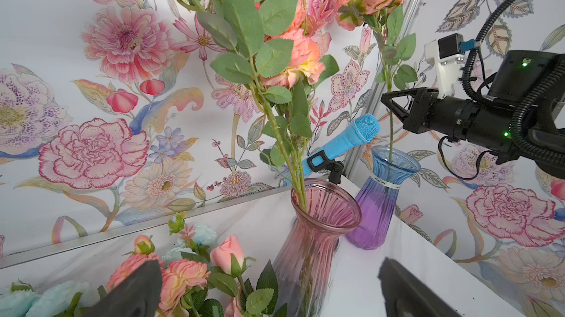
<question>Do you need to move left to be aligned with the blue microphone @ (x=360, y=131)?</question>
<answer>No.</answer>
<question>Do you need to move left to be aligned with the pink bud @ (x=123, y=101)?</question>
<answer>Yes.</answer>
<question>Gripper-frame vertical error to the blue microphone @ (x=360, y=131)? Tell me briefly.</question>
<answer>It's 77 mm down in the gripper's frame.</answer>
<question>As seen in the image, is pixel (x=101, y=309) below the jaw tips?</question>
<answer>Yes.</answer>
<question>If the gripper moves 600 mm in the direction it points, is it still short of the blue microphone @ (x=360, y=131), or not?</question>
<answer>No.</answer>
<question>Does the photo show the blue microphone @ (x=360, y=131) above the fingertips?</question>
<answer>Yes.</answer>
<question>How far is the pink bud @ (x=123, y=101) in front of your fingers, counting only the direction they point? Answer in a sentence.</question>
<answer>Counting only the direction the gripper points, the pink bud @ (x=123, y=101) is ahead of the jaw tips by 313 mm.</answer>
